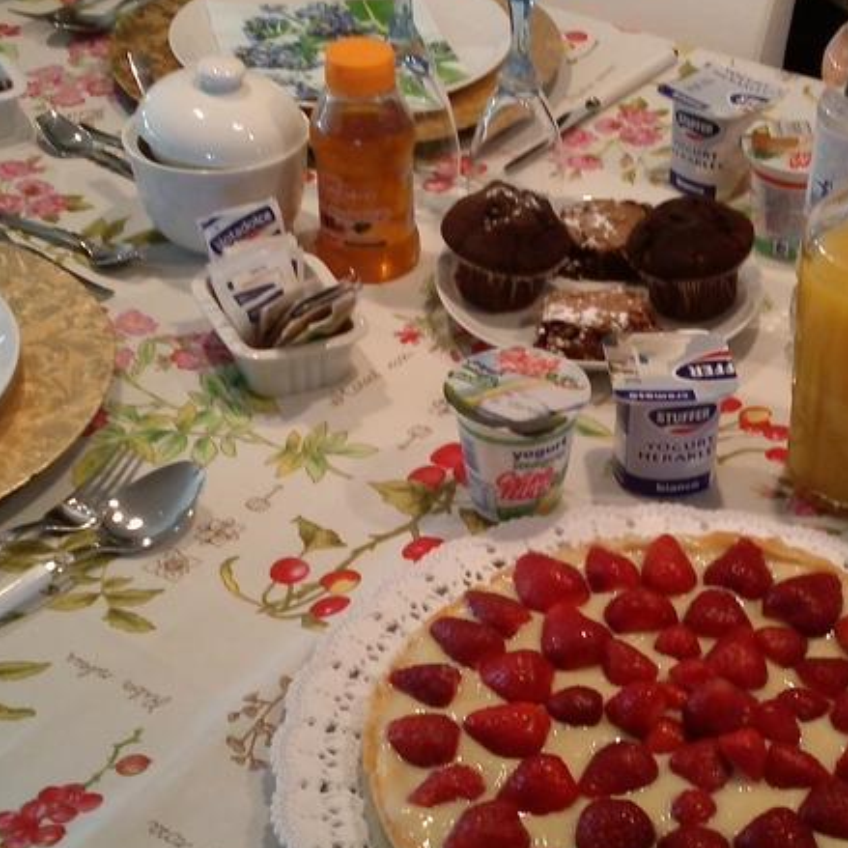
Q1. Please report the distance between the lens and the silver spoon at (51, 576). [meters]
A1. 0.995 m

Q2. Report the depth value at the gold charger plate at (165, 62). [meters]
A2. 1.412 m

